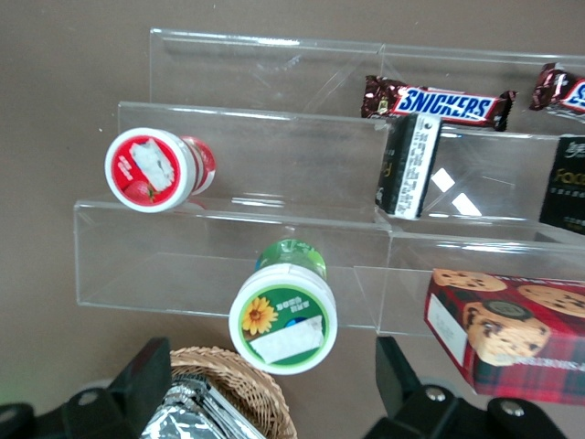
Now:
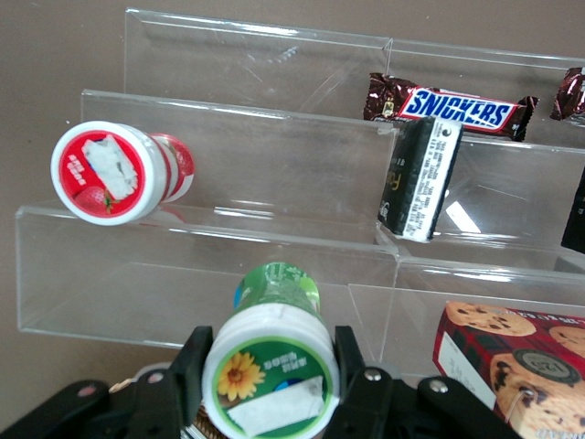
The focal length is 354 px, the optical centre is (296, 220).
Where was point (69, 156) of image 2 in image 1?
[119, 157]
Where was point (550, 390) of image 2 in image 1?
[506, 323]
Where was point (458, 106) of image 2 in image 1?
[445, 102]
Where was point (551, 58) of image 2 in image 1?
[529, 56]
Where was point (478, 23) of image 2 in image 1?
[462, 26]
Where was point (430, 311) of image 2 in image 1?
[421, 280]
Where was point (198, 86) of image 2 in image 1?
[214, 93]
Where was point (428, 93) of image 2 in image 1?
[417, 92]
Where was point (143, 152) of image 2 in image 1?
[178, 151]
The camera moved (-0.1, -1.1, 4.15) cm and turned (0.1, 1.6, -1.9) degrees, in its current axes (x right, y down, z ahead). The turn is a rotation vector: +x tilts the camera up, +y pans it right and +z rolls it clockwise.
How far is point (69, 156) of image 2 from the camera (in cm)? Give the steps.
Same point in image 1: (119, 157)
Lens distortion: small
With the camera's turn undone = (119, 157) rotated by (-0.1, -1.6, 1.9) degrees = (109, 151)
Disparity in x = 109 - 69 = 40 px
Pixels from centre = 109 - 296 = -187 px
Depth = (focal length × move right - pixels from centre × move ahead) / disparity = (354 × (-0.1) - (-187) × 4.15) / 40 = (-35.4 - (-776.05)) / 40 = 740.65 / 40 = 18.5 cm
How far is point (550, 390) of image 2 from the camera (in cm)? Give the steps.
Same point in image 1: (506, 323)
Lens distortion: small
With the camera's turn undone = (506, 323) rotated by (-0.1, -1.6, 1.9) degrees = (489, 329)
Disparity in x = 489 - 550 = -61 px
Pixels from centre = 489 - 296 = 193 px
Depth = (focal length × move right - pixels from centre × move ahead) / disparity = (354 × (-0.1) - 193 × 4.15) / (-61) = (-35.4 - 800.95) / (-61) = -836.35 / (-61) = 13.7 cm
